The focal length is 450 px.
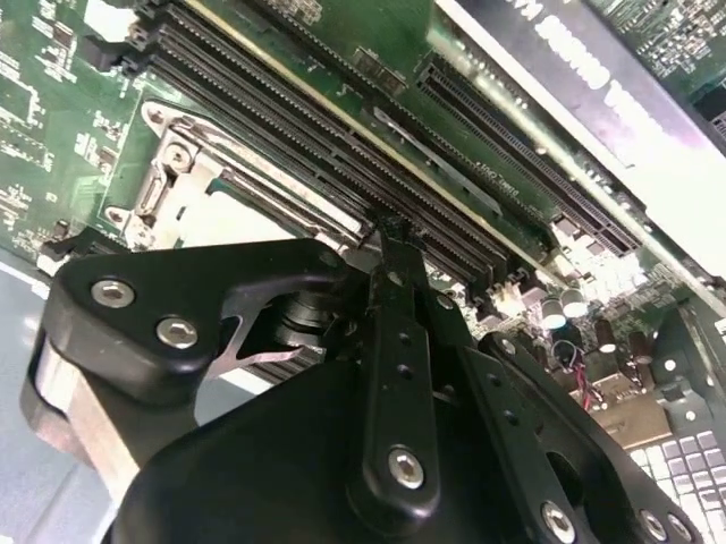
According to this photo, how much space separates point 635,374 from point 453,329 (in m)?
0.12

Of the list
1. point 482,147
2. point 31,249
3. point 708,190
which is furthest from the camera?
point 31,249

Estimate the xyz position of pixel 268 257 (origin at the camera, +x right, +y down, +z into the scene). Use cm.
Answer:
(-2.0, -0.3, 10.0)

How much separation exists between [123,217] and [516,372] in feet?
0.52

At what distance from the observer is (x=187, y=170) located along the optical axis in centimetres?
15.5

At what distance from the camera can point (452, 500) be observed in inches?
2.65

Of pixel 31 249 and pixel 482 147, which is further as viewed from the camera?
pixel 31 249

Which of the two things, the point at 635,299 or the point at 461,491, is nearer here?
the point at 461,491

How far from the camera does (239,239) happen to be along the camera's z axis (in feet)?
0.56

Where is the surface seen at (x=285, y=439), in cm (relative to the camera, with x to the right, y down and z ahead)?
(-1.1, 2.5, 6.6)

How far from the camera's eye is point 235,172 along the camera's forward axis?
0.15 meters

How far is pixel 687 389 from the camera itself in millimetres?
162

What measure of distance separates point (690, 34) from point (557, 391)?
0.09 m

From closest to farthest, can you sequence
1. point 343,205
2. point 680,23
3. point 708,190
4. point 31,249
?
point 708,190 → point 680,23 → point 343,205 → point 31,249

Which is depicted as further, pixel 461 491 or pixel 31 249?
pixel 31 249

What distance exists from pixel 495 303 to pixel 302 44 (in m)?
0.10

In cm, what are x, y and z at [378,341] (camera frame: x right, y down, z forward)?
(0.3, 1.4, 8.6)

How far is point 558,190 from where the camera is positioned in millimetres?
133

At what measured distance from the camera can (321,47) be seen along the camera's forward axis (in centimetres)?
12.5

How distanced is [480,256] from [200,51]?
0.366 feet

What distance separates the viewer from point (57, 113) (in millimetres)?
154

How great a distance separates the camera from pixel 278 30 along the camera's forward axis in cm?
12.2

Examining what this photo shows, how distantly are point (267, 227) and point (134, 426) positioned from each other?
10.6cm
